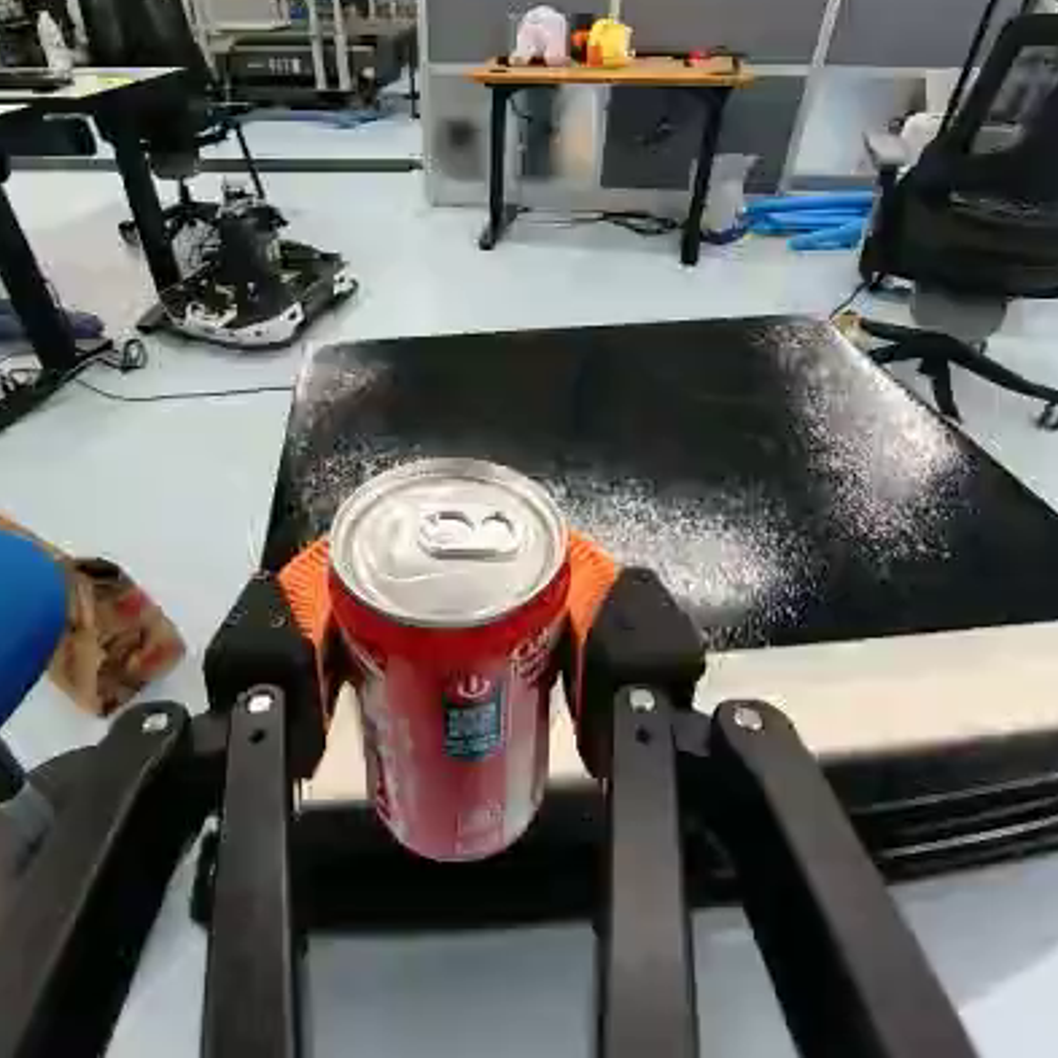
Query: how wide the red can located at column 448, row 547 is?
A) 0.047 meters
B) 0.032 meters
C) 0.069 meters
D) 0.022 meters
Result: A
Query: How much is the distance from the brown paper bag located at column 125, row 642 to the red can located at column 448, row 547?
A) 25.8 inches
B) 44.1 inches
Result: B
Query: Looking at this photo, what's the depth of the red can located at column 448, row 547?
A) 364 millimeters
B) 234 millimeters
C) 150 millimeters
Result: C
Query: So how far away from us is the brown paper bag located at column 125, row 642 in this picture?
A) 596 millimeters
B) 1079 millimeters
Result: B
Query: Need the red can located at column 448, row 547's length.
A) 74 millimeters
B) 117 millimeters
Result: B
